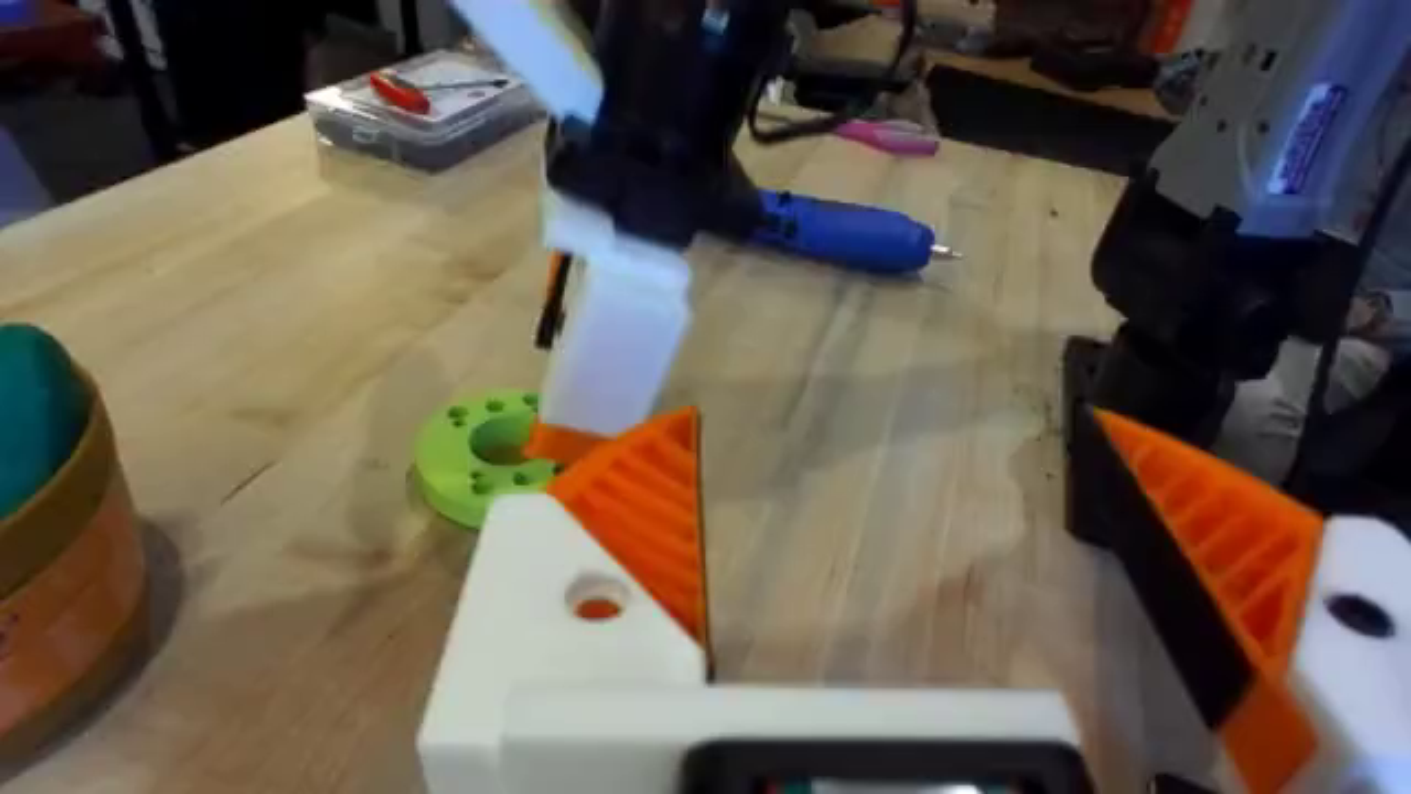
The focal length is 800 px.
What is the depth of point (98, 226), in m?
0.55
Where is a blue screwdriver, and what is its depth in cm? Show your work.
Pixel: (865, 239)
Edge pixels: (852, 267), (862, 206)
Size in pixels = √((862 − 852)² + (267 − 206)²) = 62 px
Real size ≈ 4.5 cm
Depth = focal length × real size ÷ size in pixels = 800 × 4.5 ÷ 62 = 58.1 cm
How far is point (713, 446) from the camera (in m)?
0.44
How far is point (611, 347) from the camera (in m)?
0.27
